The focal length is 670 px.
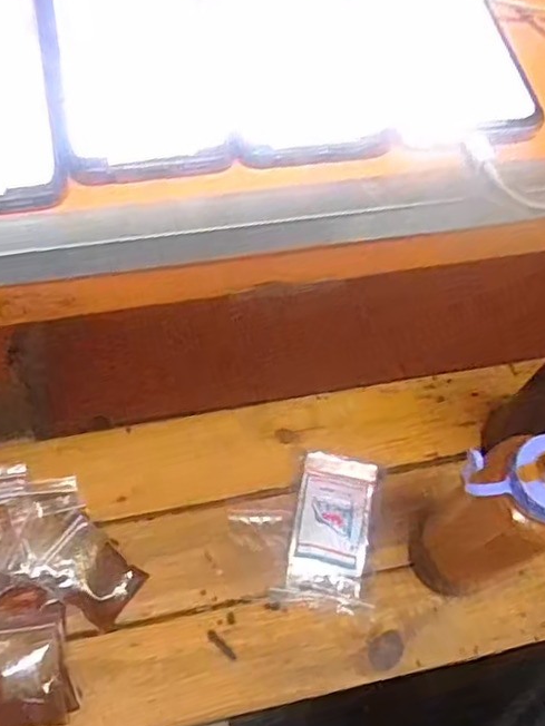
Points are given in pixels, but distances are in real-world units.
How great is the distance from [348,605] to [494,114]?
0.421m

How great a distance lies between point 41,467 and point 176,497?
13.4 centimetres

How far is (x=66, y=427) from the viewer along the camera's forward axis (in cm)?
83.7

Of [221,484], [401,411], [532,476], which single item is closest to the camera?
[532,476]

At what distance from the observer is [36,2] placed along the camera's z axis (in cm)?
37.2

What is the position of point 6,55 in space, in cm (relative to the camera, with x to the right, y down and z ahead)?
(-13.7, -15.6, 35.5)

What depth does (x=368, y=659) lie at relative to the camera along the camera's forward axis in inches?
23.07

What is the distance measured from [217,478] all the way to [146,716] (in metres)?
0.227

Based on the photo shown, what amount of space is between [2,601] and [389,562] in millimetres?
354

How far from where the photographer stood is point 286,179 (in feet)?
1.135

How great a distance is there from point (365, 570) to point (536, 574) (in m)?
0.168

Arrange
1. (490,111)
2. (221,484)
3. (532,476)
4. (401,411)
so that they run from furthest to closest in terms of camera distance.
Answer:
(401,411), (221,484), (532,476), (490,111)

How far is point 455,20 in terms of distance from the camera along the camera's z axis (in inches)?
15.82

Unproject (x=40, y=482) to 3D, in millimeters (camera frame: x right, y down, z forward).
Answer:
(-221, 115, 620)

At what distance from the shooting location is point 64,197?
32.0cm

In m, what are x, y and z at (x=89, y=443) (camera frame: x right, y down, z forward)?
(-0.182, 0.081, 0.652)

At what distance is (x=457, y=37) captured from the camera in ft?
1.304

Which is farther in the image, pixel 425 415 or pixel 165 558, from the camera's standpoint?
pixel 425 415

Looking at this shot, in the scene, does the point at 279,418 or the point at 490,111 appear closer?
the point at 490,111

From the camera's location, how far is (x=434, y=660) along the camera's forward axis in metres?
0.589

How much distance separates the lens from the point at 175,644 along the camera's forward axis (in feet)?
1.886

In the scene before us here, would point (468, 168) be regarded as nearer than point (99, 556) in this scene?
Yes

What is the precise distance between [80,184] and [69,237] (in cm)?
2.5
